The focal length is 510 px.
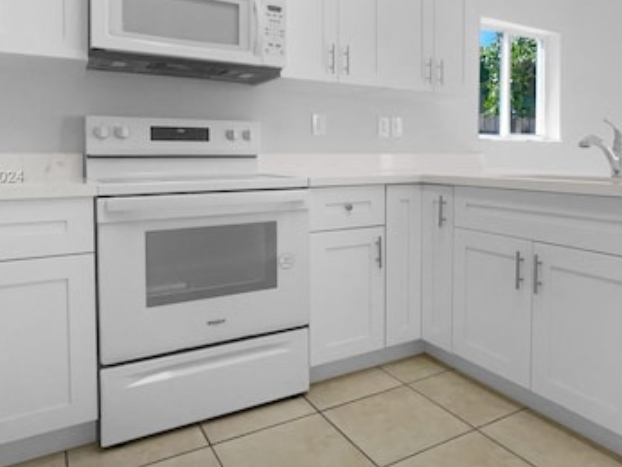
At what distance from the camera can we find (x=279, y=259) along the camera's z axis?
214 cm

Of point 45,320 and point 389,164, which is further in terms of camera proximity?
point 389,164

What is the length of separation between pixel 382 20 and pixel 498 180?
1173mm

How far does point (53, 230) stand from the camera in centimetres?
180

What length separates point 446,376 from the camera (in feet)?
7.86

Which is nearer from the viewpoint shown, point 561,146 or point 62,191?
point 62,191

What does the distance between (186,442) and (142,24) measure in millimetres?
1555

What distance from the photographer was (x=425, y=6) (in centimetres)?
270

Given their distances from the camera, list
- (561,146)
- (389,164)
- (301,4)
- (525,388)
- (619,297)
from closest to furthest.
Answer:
(619,297)
(525,388)
(301,4)
(389,164)
(561,146)

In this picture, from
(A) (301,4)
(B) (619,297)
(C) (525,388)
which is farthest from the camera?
(A) (301,4)

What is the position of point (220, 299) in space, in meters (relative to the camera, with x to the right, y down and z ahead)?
(-0.33, 0.24, 2.05)

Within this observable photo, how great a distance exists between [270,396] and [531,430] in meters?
1.01

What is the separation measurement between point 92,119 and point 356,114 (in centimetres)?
140

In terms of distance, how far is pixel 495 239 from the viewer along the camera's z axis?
6.78 ft

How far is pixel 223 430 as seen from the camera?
80.1 inches

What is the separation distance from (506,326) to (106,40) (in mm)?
1899

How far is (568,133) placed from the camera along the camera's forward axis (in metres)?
3.84

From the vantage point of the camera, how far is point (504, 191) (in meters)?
2.00

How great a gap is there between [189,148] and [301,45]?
2.37 feet

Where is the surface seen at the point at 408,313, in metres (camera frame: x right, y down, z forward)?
(0.49, 0.38, 2.53)

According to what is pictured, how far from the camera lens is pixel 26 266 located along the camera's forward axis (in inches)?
69.7

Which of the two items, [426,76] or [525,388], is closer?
[525,388]

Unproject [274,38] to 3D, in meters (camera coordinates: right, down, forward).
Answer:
(-0.15, -0.86, 2.20)
